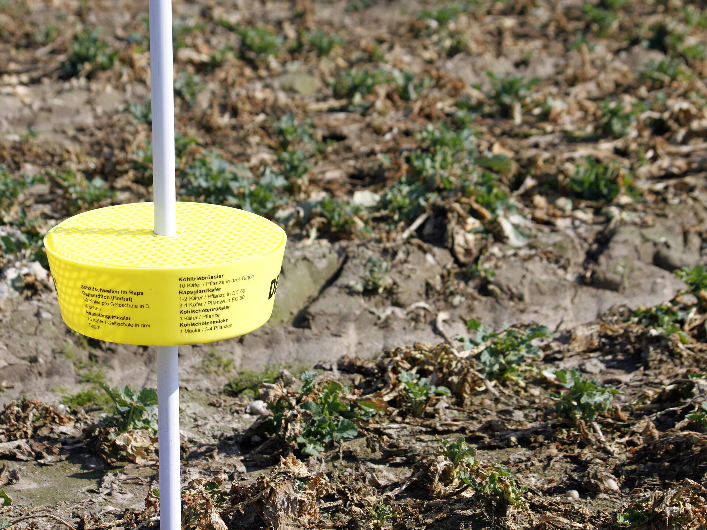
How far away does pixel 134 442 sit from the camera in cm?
329

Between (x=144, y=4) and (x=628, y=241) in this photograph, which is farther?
(x=144, y=4)

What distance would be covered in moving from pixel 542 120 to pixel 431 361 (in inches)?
173

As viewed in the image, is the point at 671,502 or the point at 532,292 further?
the point at 532,292

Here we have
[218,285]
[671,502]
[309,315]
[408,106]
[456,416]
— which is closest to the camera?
[218,285]

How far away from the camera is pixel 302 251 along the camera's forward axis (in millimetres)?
4965

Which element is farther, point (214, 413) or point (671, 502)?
point (214, 413)

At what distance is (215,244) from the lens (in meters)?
2.15

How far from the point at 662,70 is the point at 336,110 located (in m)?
3.96

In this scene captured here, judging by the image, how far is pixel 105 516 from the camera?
2.89 metres

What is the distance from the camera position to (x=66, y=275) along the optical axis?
2.00 meters

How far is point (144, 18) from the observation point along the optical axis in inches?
352

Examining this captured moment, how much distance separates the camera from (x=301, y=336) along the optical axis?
444 centimetres

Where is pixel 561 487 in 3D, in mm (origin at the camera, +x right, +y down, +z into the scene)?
(924, 990, 3104)

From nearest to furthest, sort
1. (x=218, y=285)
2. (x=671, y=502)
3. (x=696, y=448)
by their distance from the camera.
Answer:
(x=218, y=285)
(x=671, y=502)
(x=696, y=448)

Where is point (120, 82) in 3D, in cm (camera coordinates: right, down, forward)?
(-246, -193, 738)

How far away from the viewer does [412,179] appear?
5.71 m

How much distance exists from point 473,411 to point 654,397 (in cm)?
95

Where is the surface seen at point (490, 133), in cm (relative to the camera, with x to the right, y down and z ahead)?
(137, -131, 698)

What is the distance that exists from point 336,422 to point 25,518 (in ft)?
4.50

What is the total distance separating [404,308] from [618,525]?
223 centimetres

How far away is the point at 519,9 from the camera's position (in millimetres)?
10320

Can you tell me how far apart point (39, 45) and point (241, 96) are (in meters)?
3.06
